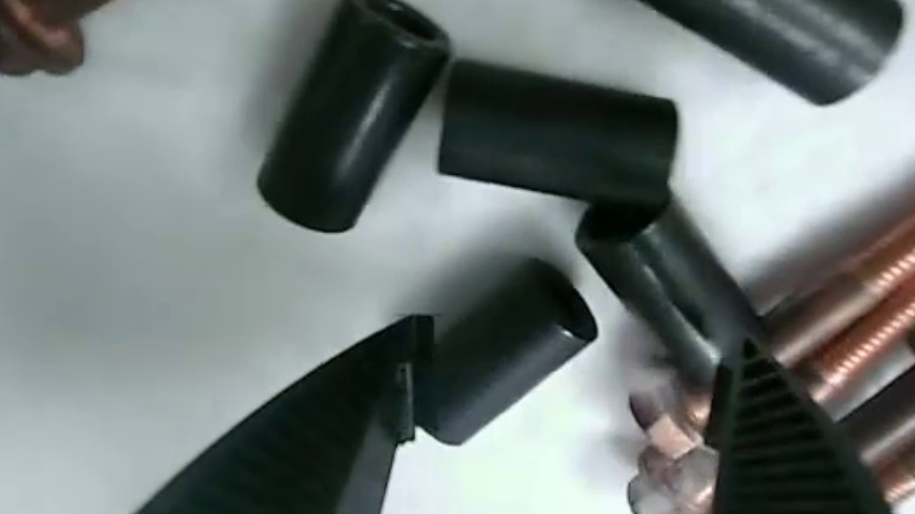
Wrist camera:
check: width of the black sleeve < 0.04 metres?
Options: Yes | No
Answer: Yes
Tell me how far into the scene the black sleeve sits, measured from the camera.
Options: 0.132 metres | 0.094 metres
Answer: 0.132 metres
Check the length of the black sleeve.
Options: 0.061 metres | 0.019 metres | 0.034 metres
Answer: 0.034 metres
